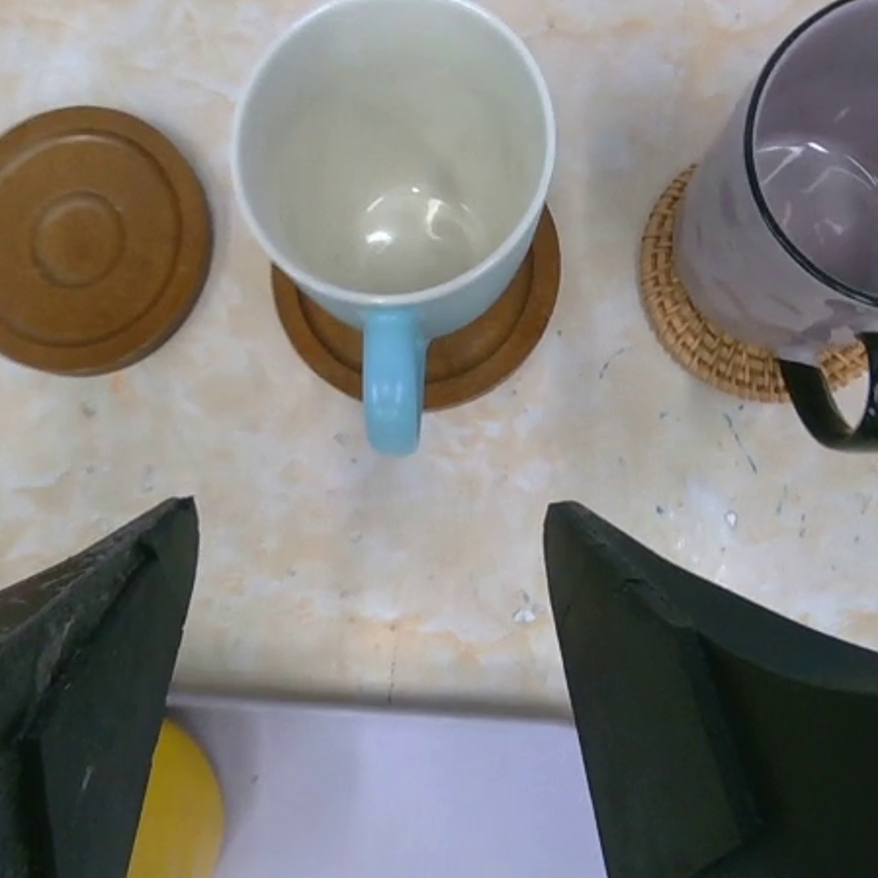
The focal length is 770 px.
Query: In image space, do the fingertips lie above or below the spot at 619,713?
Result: Above.
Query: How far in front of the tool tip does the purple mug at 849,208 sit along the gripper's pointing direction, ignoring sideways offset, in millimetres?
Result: 152mm.
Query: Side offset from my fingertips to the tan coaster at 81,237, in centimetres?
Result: 12.0cm to the left.
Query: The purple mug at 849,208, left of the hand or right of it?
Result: Right.
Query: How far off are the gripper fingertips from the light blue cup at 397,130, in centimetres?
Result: 15.2cm.
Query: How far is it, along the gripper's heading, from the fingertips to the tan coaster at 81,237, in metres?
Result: 0.172m.
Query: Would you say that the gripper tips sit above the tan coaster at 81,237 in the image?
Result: No.
